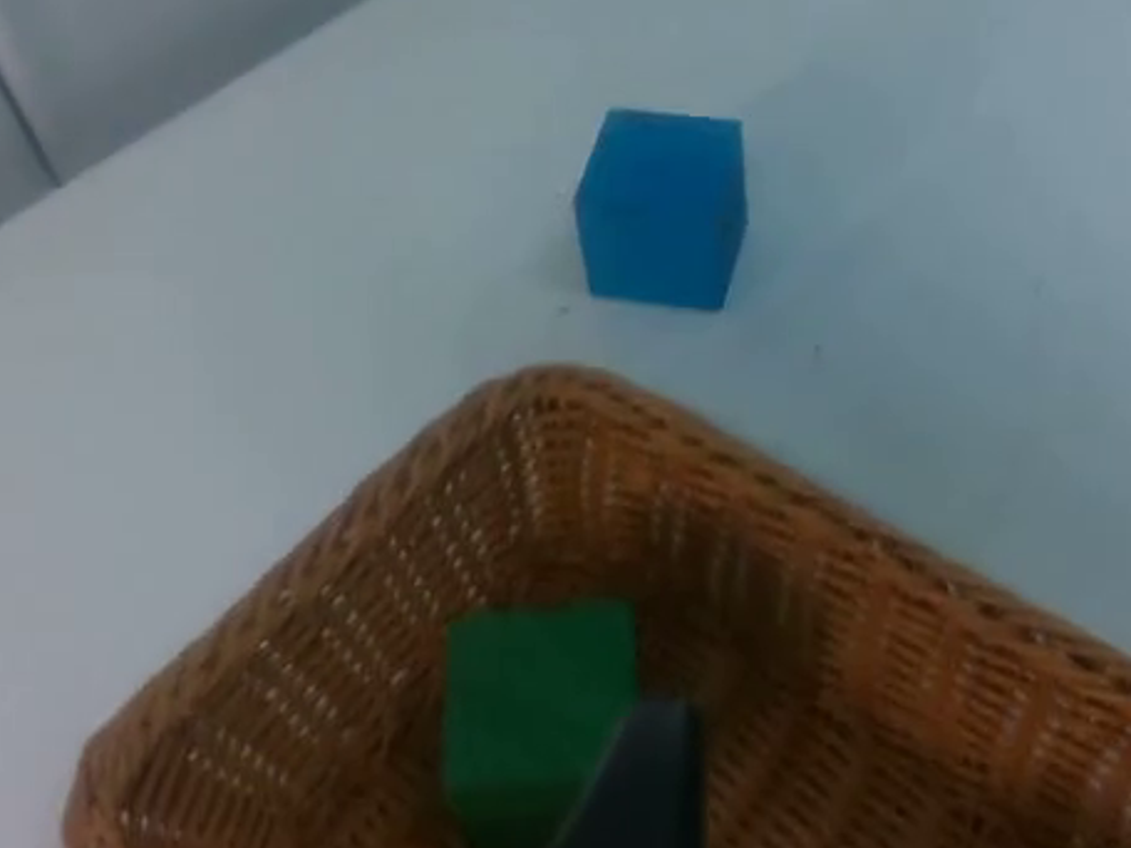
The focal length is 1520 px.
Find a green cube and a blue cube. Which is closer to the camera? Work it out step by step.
Green cube: pixel (527, 720), depth ≈ 38.0 cm
Blue cube: pixel (660, 204), depth ≈ 51.6 cm
Depths: 38.0 < 51.6
Answer: green cube
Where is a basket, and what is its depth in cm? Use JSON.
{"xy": [918, 556], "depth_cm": 40.0}
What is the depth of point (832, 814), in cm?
41.2
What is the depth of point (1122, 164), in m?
0.581
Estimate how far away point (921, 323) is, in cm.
53.7
